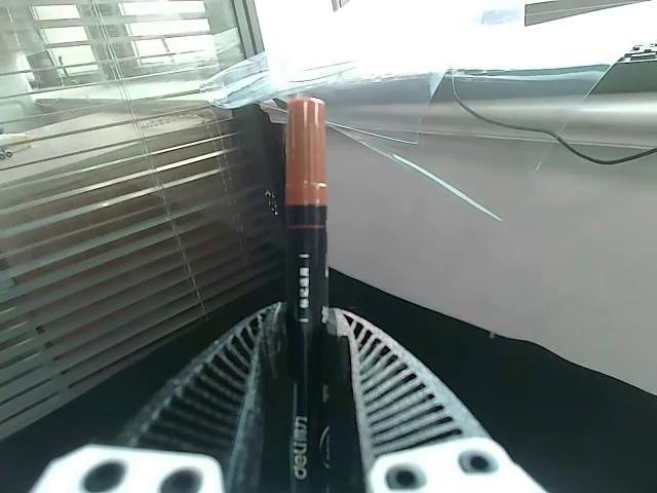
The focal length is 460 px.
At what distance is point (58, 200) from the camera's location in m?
0.554

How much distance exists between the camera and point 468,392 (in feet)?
1.657

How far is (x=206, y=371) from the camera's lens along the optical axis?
10.1 cm

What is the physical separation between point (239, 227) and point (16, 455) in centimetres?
40.8

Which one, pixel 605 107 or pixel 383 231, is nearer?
pixel 605 107

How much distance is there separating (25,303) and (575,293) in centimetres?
60.3

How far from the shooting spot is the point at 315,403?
0.132 meters

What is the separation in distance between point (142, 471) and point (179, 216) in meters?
0.622

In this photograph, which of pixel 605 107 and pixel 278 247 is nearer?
pixel 605 107

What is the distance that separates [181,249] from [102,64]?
0.261 m

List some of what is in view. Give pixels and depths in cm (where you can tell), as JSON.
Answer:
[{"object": "marker", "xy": [304, 247], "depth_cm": 13.4}, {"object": "brown cap", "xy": [304, 149]}]

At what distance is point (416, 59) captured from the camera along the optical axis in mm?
476

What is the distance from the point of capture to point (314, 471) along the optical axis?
0.131 metres

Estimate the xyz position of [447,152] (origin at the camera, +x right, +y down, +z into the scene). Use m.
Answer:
(0.122, -0.086, 0.461)

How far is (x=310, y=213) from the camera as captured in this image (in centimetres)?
13.4

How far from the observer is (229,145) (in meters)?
0.685

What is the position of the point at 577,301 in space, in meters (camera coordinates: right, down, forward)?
(0.238, 0.058, 0.439)

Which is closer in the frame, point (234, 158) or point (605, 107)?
point (605, 107)
